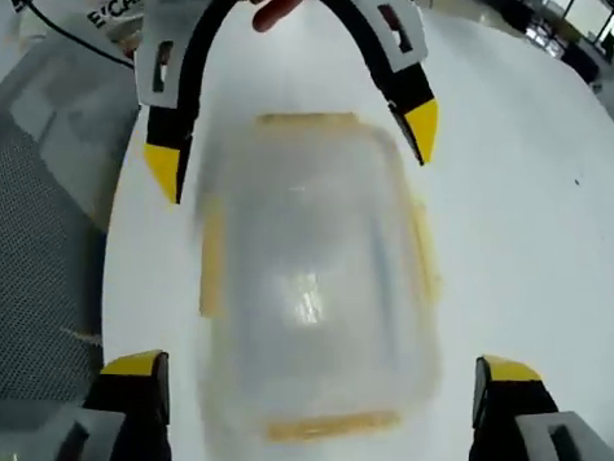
* **the surface at <421, 316> range from camera (centimetres):** 18.9
* **the surface at <285, 446> range from camera (centimetres):** 15.1
* **the surface at <503, 347> range from camera (centimetres):** 17.5
* **the surface at <460, 303> range from camera (centimetres):** 19.2
